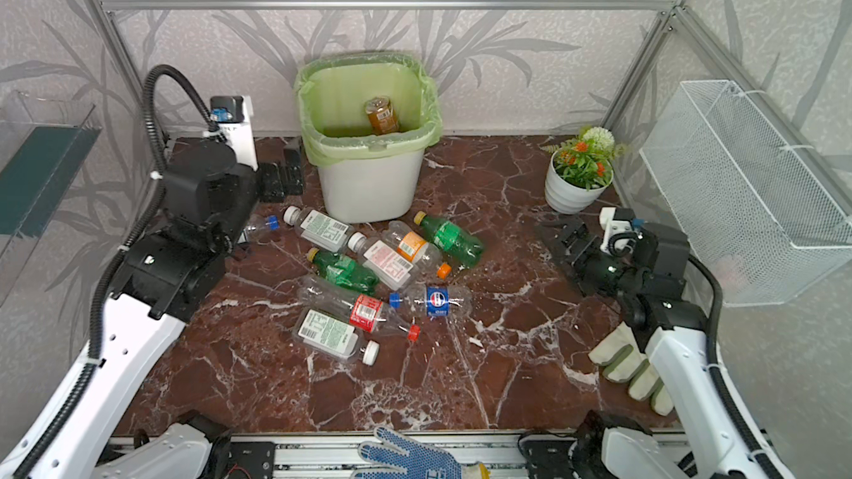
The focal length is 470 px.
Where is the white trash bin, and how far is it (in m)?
(368, 190), 1.011 m
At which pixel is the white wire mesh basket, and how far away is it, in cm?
(754, 233), 79.1 cm
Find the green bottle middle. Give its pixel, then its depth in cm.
(342, 271), 93.9 cm
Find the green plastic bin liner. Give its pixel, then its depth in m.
(333, 96), 1.024 m
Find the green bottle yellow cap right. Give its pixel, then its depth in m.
(461, 248), 0.962 m
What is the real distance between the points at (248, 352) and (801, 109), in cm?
101.5
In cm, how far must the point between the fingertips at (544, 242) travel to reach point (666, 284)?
22.0
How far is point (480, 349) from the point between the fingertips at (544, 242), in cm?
24.1
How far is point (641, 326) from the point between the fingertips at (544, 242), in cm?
24.4
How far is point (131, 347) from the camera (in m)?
0.416
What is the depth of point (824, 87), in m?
0.693
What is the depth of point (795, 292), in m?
0.697
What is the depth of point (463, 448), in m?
0.783
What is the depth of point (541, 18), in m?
1.036
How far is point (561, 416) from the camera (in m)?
0.808
